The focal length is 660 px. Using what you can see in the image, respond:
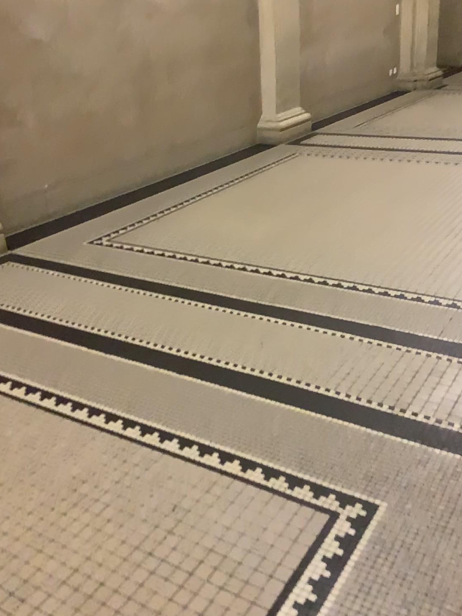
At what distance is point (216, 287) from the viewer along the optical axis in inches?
132

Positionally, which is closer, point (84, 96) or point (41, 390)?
point (41, 390)

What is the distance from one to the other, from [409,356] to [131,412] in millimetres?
1094

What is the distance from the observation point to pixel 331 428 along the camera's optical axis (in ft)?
7.26

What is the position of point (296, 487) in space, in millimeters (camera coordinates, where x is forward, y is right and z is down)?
(1952, 190, 516)

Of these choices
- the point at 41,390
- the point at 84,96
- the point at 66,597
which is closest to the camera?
the point at 66,597

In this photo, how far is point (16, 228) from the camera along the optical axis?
4408 millimetres

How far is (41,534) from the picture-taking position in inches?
72.5

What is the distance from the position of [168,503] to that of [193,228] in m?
2.53

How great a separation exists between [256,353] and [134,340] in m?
0.54

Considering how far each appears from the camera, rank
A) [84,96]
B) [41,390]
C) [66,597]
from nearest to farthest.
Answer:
1. [66,597]
2. [41,390]
3. [84,96]

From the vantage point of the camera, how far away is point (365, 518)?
6.01 ft

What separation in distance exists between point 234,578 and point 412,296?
1809mm

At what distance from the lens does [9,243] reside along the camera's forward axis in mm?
4145

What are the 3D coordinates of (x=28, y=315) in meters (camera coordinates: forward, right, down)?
(3.15, -0.96, 0.04)

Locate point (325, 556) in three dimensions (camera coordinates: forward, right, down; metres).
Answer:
(1.71, 0.24, 0.62)

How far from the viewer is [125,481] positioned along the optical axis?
2027 millimetres

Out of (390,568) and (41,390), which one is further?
(41,390)

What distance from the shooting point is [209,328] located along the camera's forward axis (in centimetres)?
293

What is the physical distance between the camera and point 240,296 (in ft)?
10.6

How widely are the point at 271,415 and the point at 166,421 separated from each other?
36cm

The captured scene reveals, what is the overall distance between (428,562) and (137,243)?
2750mm
